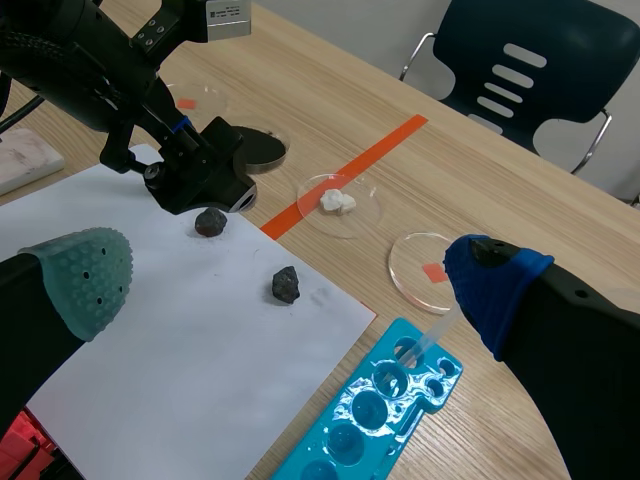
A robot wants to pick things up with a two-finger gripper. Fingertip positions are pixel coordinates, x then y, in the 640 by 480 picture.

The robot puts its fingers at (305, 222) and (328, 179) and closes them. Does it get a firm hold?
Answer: No

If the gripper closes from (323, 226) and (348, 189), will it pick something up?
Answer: Yes

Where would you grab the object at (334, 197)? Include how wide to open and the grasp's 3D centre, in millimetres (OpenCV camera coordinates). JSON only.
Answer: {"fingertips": [[315, 196], [360, 212]], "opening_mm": 49, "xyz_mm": [11, -34, 403]}

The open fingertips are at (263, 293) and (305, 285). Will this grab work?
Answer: Yes

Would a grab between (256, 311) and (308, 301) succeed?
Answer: No

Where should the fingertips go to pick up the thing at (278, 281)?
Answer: [[258, 292], [308, 284]]

